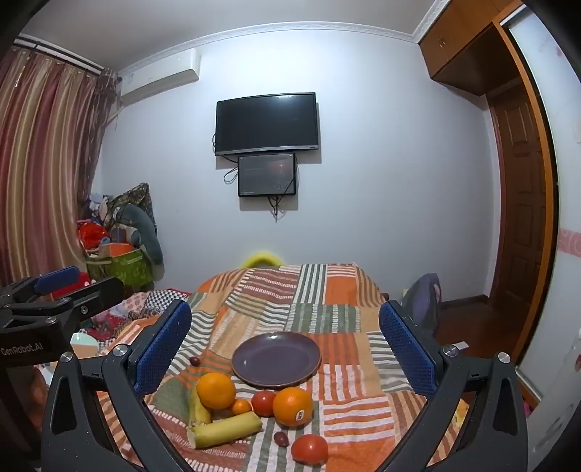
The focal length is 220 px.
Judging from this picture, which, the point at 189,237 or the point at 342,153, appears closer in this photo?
the point at 342,153

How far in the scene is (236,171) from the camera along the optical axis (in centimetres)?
153.7

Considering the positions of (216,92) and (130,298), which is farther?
(216,92)

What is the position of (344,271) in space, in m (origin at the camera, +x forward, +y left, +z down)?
(0.888, -0.247, 0.123)

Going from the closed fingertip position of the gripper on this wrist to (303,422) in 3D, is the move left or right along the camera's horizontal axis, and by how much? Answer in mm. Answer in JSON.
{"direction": "right", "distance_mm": 28}

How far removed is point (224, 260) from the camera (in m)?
1.66

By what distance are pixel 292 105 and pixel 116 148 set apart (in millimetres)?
1695

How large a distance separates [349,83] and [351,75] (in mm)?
83

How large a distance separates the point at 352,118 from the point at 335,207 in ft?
2.24

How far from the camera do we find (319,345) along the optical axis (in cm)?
49.4

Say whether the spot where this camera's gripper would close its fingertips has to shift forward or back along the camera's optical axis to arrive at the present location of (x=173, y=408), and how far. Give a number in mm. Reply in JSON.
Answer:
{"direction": "forward", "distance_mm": 131}

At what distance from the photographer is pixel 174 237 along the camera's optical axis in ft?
5.45

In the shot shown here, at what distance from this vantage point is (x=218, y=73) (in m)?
1.41

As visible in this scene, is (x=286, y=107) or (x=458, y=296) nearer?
(x=286, y=107)

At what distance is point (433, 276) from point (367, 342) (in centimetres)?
121.0

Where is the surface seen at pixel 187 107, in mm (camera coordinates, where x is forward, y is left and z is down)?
(1476, 784, -1086)

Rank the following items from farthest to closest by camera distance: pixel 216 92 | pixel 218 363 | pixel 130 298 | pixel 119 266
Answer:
pixel 216 92 → pixel 119 266 → pixel 130 298 → pixel 218 363

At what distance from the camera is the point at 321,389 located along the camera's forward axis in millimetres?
348

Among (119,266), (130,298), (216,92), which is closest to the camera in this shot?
(130,298)

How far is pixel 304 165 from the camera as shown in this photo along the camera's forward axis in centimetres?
149.0

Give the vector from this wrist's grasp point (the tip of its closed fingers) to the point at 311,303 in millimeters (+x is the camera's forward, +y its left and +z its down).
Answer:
(581, -87, 168)

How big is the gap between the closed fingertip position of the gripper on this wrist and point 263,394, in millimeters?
279

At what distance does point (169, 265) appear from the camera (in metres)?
1.71

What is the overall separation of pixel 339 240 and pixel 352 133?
2.569 ft

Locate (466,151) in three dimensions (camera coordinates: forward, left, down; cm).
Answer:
(132.5, -155.3, -76.0)

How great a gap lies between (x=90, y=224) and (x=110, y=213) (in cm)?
21.2

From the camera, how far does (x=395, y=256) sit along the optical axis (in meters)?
1.54
